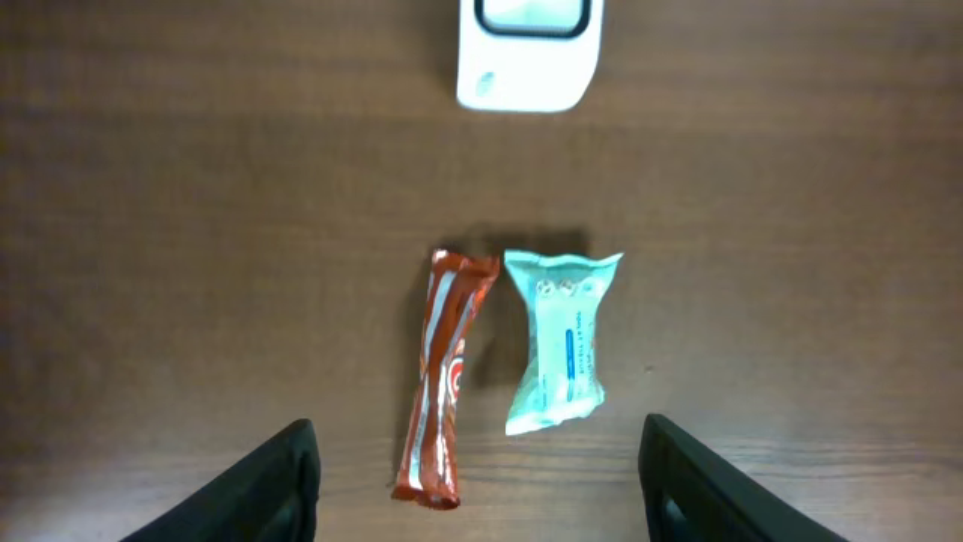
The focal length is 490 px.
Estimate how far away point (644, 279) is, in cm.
37.4
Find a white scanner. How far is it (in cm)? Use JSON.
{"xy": [527, 68], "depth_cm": 31.3}
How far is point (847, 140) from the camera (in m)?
0.39
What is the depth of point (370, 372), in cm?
35.3
